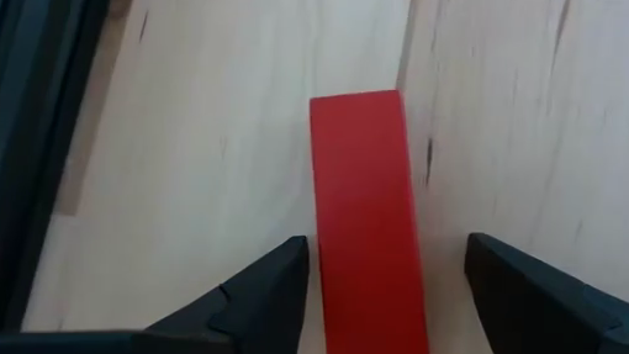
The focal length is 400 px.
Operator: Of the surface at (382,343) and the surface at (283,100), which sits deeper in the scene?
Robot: The surface at (283,100).
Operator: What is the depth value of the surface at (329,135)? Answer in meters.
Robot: Around 0.095 meters.
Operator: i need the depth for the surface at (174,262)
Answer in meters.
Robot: Around 0.108 meters.
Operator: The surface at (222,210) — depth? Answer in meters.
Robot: Around 0.107 meters.
